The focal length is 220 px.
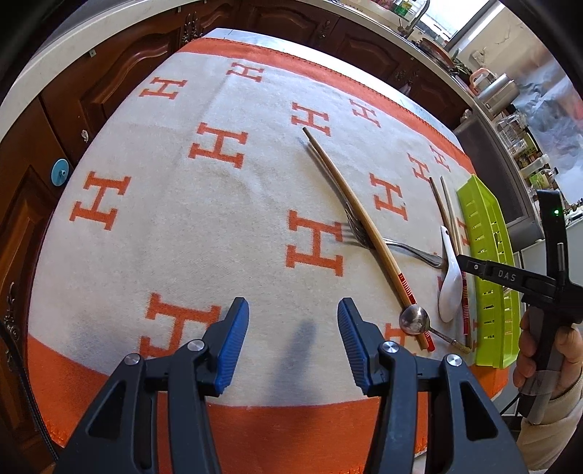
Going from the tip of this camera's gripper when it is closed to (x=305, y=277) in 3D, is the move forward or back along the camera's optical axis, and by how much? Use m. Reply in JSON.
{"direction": "forward", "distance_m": 0.027}

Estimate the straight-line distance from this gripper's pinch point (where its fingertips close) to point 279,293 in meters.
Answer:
0.018

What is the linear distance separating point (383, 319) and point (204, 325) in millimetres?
137

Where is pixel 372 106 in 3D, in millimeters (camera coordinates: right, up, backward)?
(131, 224, -289)

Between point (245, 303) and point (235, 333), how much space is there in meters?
0.025

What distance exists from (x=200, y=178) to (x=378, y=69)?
3.123 feet

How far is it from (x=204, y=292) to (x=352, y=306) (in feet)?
0.290

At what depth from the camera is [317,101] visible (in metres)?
0.241

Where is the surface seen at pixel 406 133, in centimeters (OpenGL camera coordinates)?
(19.2, 18.8, -29.8)

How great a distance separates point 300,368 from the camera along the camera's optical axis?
13.4 cm

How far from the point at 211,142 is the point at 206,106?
5.5cm

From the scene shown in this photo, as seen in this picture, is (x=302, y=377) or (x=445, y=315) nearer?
(x=302, y=377)

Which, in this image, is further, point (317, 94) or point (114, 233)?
point (317, 94)

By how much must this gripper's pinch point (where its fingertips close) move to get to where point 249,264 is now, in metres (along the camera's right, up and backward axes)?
(-0.027, 0.023, -0.016)

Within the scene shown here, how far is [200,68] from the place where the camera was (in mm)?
201

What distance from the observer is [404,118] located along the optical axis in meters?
0.320

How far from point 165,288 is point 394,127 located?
36.2 centimetres

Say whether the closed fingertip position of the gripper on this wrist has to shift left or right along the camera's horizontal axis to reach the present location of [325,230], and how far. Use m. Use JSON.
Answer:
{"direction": "right", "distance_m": 0.028}

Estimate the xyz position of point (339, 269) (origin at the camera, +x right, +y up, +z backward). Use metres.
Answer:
(0.038, -0.017, -0.169)

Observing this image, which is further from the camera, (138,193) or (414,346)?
(414,346)

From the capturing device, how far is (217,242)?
144mm

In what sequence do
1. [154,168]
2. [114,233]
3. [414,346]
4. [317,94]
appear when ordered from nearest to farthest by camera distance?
[114,233]
[154,168]
[414,346]
[317,94]

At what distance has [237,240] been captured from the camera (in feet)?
0.491

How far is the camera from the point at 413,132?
1.020 ft

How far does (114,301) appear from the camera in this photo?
0.353 ft

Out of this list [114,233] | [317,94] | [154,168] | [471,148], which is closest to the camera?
[114,233]

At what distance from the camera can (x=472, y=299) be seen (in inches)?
8.92
